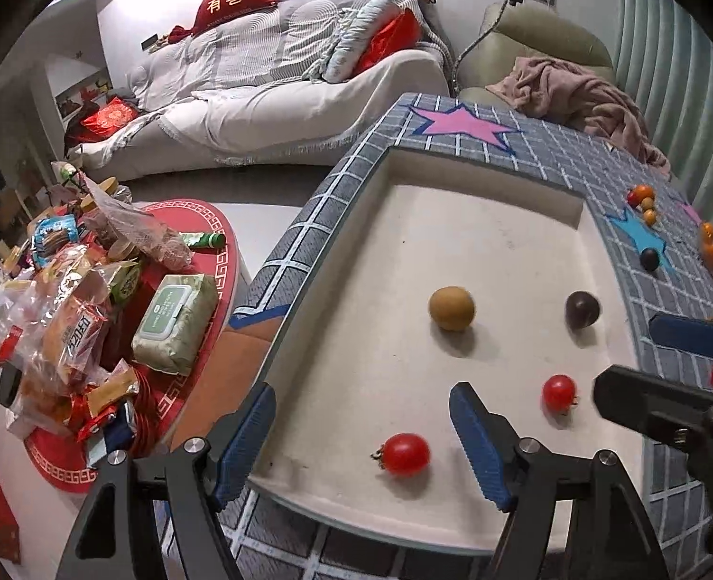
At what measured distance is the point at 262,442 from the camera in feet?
0.30

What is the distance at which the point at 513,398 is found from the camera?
0.14 metres

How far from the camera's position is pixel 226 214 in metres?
1.21

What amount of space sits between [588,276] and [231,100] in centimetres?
139.6

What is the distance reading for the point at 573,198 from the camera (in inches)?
8.72

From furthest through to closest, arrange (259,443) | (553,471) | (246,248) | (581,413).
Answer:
(246,248), (581,413), (259,443), (553,471)

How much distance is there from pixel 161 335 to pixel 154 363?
42 mm

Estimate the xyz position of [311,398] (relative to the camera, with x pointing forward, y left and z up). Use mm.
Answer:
(147, 24, -57)

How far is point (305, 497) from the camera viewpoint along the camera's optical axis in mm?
112

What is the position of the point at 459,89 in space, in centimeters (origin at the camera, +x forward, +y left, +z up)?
(86.0, -37.6, 75.7)

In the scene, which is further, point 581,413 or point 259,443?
point 581,413

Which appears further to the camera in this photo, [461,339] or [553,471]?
[461,339]

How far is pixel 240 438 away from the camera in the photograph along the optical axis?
0.247ft

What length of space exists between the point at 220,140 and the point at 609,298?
4.568 ft

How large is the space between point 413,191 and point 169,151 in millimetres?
1548

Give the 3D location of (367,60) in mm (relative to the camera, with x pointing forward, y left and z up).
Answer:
(861, -35, 874)

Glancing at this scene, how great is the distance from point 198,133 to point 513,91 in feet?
4.21

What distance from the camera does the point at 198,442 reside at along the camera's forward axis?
0.225ft

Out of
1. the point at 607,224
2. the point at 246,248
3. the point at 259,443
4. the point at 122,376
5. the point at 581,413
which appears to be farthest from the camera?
the point at 246,248

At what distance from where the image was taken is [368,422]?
5.40 inches

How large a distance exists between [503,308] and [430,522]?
137mm

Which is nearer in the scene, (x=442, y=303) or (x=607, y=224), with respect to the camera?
(x=442, y=303)

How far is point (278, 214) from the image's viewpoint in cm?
115.8
